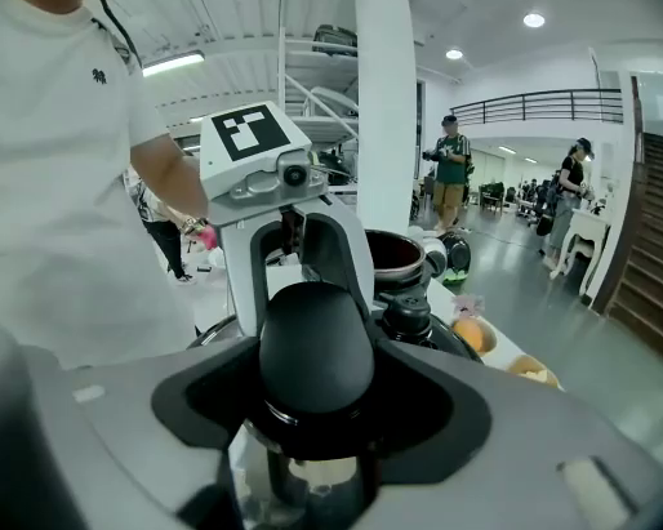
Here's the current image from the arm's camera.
> From the camera's point of view, is the handle at (316, 350) more than 45 millimeters away?
A) Yes
B) No
A
> What's the camera's distance to the point at (435, 112)?
A) 4947 millimeters
B) 7554 millimeters
A
> Can you estimate how far the point at (234, 263) is from the handle at (316, 350)?
A) 28 millimeters
B) 47 millimeters
C) 136 millimeters
D) 80 millimeters
D
> Which one is less deep in the scene, the point at (289, 108) or the point at (444, 249)?
A) the point at (289, 108)
B) the point at (444, 249)
B
> What is the depth value of the point at (234, 263)?
A) 85 millimeters
B) 58 millimeters
C) 126 millimeters
D) 39 millimeters
C
